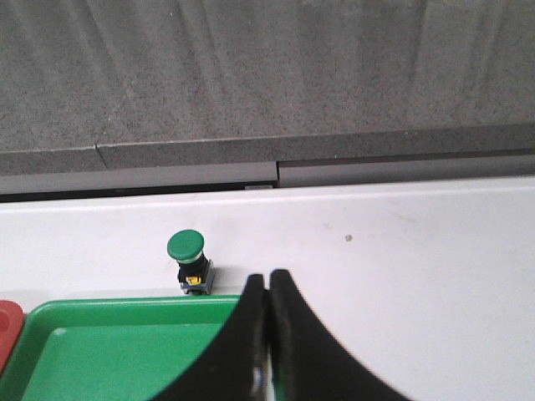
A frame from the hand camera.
* **the green button grasp width (mm):** 36
* **the green button z-depth (mm):** 415
